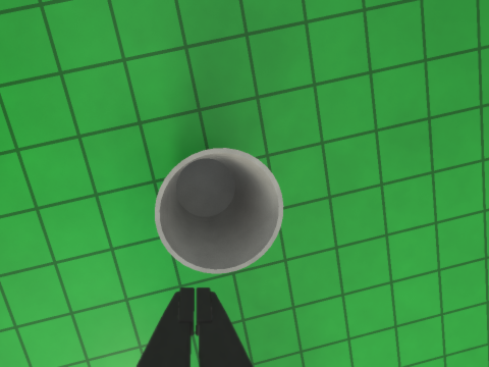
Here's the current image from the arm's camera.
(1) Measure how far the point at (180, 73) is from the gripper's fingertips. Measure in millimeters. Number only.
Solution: 187
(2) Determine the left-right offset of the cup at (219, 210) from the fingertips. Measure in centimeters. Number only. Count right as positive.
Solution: +2.0
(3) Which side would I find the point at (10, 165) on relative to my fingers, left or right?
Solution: left
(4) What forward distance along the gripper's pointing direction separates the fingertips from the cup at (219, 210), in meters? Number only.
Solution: 0.150
